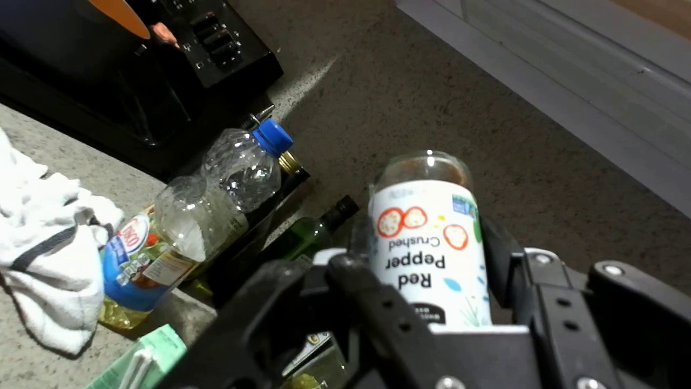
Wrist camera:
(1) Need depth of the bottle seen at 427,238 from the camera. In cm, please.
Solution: Approx. 14.0 centimetres.
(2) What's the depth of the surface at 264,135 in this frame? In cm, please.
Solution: Approx. 44.4 centimetres.
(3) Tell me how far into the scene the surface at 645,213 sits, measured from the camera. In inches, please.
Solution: Approx. 21.1 inches.
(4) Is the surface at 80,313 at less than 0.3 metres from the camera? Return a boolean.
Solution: False
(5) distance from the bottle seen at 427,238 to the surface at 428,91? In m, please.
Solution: Approx. 0.637 metres.
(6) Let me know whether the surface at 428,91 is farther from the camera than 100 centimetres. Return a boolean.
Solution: False
